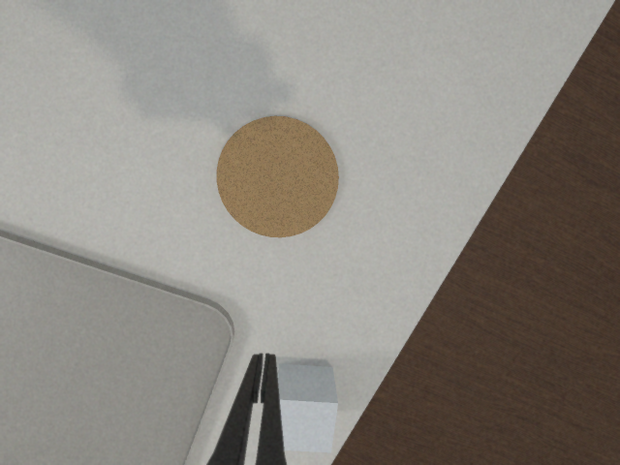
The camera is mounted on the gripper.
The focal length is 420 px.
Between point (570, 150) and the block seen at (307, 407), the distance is 119 cm.
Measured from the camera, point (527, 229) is 127 cm away.
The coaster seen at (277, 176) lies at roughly 36 cm from the camera.
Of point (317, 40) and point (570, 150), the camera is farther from point (570, 150).
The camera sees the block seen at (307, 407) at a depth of 37 cm.
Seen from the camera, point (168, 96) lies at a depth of 34 cm.
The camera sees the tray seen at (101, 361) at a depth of 41 cm.
